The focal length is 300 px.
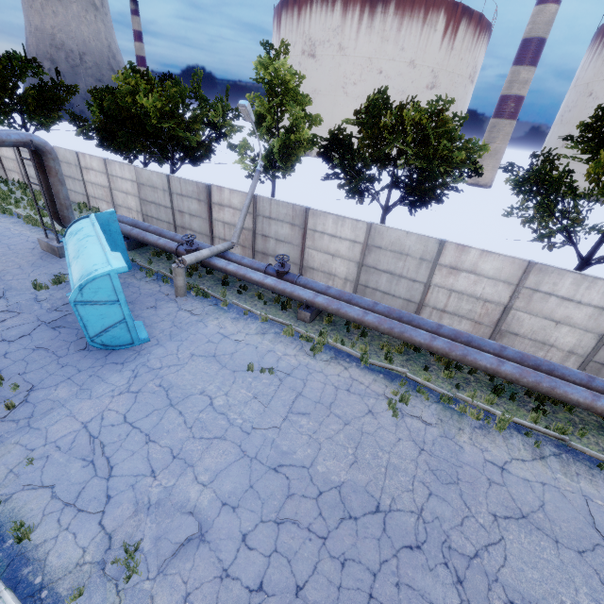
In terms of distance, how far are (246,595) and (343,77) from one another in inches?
3202

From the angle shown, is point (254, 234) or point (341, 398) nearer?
point (341, 398)

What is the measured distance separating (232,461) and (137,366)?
4.42m

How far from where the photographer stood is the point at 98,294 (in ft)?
28.4

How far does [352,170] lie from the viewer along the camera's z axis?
17672mm

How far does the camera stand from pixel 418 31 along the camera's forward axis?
6047cm

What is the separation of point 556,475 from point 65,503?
11232mm

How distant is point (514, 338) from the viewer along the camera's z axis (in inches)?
454

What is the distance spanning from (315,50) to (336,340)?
7859 cm

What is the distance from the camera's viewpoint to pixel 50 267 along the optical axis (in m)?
13.9

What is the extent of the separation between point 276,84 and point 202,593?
2292 cm

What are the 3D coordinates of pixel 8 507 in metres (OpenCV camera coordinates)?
(-5.64, 3.94, 5.80)

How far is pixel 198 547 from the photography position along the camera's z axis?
18.3ft

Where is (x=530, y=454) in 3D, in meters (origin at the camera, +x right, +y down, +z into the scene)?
(6.13, 4.08, 8.09)

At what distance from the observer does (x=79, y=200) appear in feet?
72.4

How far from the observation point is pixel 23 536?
17.6 ft

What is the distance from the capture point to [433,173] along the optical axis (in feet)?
44.9

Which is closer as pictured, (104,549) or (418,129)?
(104,549)

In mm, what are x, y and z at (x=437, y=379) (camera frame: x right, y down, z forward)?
(4575, 2630, 10203)

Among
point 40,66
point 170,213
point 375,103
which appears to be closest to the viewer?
point 375,103

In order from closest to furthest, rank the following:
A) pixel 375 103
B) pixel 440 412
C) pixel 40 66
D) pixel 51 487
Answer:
pixel 51 487
pixel 440 412
pixel 375 103
pixel 40 66

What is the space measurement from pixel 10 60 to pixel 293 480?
36.1 meters

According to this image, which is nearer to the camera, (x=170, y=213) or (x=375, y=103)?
(x=375, y=103)
